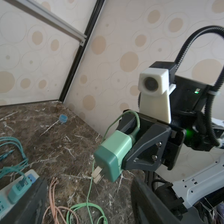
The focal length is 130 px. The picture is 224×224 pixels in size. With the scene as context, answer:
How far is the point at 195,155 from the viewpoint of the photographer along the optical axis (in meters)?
0.73

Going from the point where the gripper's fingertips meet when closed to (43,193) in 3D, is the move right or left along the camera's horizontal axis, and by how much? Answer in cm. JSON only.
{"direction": "left", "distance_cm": 2.8}

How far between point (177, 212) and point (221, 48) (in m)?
0.64

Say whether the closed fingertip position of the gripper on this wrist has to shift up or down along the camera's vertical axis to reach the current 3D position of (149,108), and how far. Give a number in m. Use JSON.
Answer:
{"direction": "up", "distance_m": 0.057}

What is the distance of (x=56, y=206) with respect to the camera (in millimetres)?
333

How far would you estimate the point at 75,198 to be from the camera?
38.8 centimetres

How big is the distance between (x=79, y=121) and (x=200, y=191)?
610mm

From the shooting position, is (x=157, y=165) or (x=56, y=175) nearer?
(x=157, y=165)

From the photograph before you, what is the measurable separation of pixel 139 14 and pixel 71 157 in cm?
76.0

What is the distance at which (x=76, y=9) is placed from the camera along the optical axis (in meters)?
0.63

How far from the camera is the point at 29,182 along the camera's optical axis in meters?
0.27

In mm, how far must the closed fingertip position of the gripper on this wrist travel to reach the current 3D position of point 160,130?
130

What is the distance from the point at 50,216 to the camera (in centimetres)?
30.9

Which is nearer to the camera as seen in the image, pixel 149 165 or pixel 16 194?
pixel 149 165

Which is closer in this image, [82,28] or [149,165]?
[149,165]

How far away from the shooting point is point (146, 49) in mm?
722

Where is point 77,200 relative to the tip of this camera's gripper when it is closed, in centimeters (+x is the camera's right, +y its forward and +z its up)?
(-9.3, 29.4, -21.3)

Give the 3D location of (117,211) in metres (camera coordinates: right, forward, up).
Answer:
(0.013, 0.447, -0.323)

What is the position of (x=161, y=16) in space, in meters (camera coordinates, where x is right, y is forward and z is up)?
(0.237, 0.681, 0.445)

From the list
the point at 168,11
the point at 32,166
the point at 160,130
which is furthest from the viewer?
the point at 168,11

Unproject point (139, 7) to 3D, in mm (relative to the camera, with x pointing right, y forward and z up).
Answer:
(139, 702, 516)

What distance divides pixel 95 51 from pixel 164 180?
840 mm

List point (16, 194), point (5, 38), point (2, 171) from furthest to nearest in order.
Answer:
1. point (5, 38)
2. point (2, 171)
3. point (16, 194)

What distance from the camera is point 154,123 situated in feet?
0.66

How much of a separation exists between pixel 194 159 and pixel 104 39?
0.79 metres

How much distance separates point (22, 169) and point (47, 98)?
53.9 centimetres

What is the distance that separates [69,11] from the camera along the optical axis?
59.9 cm
